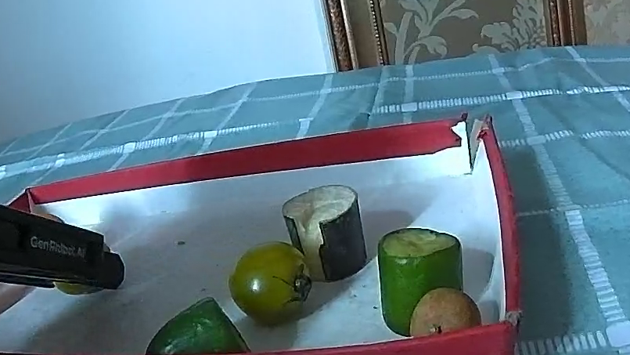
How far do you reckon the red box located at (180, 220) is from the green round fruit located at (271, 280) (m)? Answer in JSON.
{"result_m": 0.143}
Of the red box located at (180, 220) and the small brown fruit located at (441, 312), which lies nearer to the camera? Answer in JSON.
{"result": "small brown fruit"}
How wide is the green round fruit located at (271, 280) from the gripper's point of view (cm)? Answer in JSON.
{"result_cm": 3.5}
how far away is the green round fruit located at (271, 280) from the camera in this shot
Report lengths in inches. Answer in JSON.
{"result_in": 9.5}
